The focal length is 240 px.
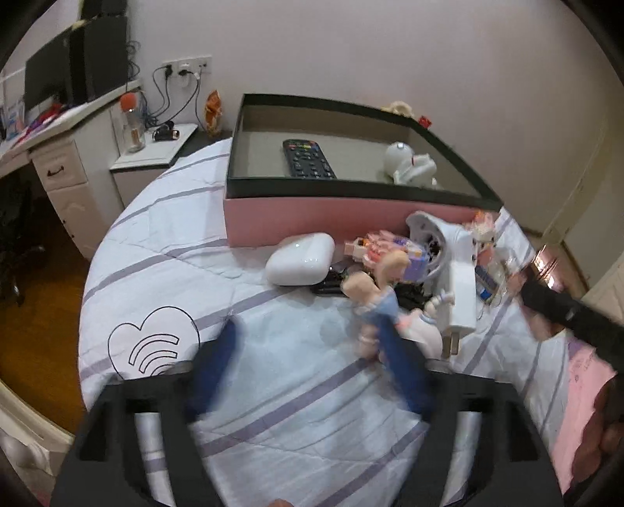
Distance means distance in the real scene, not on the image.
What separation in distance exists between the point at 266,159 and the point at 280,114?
0.104 meters

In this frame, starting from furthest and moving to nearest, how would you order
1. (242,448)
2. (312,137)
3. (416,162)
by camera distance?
(312,137) > (416,162) > (242,448)

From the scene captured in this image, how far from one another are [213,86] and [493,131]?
1.626 metres

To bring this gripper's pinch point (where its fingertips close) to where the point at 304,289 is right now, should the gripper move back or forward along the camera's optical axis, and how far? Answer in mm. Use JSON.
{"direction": "forward", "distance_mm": 29}

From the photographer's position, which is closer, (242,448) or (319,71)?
(242,448)

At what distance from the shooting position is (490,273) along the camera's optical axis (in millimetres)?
195

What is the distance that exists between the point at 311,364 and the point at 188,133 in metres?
1.105

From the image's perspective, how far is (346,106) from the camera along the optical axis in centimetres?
31.1

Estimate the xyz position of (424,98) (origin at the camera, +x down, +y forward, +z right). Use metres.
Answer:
(-0.811, 0.926, 0.608)

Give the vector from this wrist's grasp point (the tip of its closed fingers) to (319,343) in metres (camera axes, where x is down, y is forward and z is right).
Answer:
(0.017, 0.006, 0.008)

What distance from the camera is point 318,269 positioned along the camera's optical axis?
14.8cm

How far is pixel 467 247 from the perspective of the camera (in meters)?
0.147

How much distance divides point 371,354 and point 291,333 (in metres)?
0.050

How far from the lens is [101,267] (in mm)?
137

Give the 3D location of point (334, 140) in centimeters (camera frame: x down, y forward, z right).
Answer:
(-17.0, 32.1, 4.0)

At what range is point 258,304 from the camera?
14.7 cm

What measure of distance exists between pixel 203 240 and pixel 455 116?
1.445 m

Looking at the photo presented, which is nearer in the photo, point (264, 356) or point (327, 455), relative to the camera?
point (327, 455)

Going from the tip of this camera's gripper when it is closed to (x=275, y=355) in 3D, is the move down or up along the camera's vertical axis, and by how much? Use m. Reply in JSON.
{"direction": "down", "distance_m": 0.021}

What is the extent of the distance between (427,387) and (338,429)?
0.228 feet

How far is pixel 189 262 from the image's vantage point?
0.512ft

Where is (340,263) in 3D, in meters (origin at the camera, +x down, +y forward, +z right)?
(0.005, 0.179, 0.026)

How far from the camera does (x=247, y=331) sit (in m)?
0.134

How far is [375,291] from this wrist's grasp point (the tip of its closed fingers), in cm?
4.1

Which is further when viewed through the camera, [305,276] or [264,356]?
[305,276]

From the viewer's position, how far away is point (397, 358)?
80mm

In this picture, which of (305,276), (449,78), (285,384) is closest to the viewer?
(285,384)
